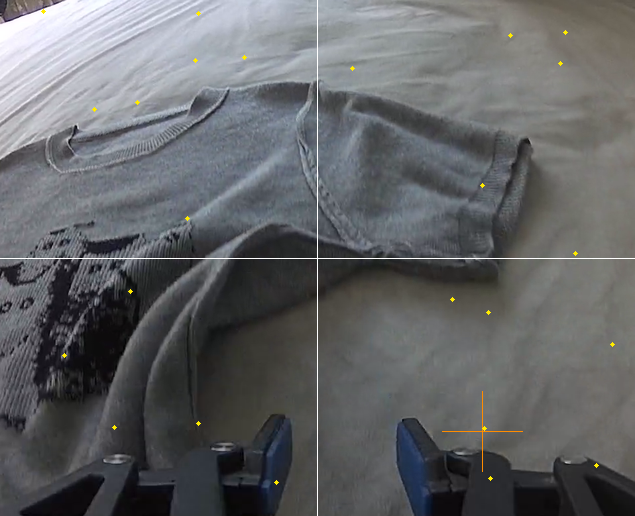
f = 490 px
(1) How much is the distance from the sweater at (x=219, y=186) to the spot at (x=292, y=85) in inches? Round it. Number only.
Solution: 5
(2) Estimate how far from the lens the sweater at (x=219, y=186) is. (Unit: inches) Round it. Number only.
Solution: 13
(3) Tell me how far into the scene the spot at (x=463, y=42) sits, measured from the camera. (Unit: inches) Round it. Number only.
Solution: 17
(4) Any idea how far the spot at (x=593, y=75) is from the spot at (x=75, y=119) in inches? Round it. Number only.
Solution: 21
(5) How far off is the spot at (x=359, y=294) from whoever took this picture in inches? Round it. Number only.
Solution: 10
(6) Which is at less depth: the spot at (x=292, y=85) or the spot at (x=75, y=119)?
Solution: spot at (x=292, y=85)
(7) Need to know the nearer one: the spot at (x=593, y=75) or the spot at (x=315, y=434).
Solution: spot at (x=315, y=434)
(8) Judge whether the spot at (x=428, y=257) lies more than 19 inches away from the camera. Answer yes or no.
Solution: No.
